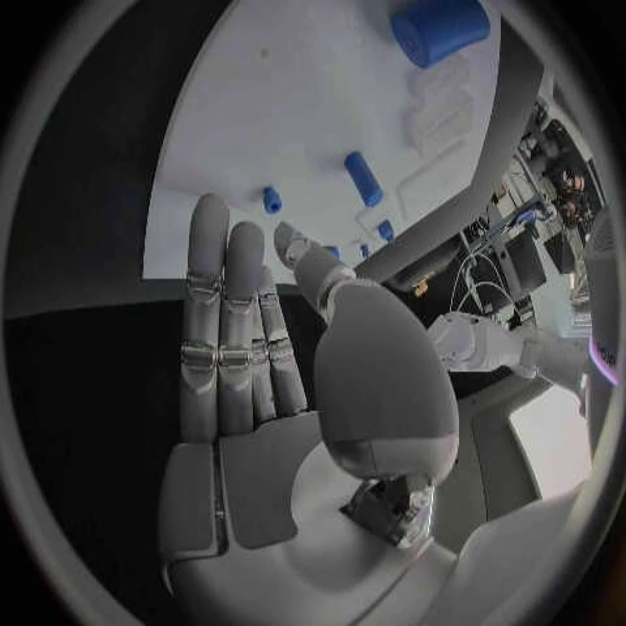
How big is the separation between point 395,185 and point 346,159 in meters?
0.104

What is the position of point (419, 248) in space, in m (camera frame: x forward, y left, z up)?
(0.490, -0.364, 0.167)

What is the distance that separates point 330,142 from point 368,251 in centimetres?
18.8

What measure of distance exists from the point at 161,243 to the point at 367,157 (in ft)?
0.641

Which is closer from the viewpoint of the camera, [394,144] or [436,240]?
[394,144]

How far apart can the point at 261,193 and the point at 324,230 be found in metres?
0.106

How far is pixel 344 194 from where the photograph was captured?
0.556 feet

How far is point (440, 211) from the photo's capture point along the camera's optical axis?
0.299 metres

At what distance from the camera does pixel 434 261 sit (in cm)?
114.9

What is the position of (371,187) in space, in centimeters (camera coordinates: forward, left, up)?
(11.1, -4.6, 7.3)

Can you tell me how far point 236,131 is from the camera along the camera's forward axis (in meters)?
0.078

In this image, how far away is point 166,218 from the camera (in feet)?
0.333

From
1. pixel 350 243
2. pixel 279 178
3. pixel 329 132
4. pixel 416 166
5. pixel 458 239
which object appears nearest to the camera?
pixel 329 132

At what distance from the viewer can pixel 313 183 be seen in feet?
0.461

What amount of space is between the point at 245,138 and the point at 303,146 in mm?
42

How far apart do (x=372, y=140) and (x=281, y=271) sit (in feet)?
0.622

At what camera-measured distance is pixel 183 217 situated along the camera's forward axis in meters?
0.111

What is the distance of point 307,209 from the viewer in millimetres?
169

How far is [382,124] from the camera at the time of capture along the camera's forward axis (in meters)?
0.105

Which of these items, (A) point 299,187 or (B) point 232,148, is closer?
(B) point 232,148

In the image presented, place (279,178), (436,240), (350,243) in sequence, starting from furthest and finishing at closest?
(436,240)
(350,243)
(279,178)

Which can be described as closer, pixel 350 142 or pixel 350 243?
pixel 350 142

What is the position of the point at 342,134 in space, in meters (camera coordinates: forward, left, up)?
(0.105, -0.026, 0.107)
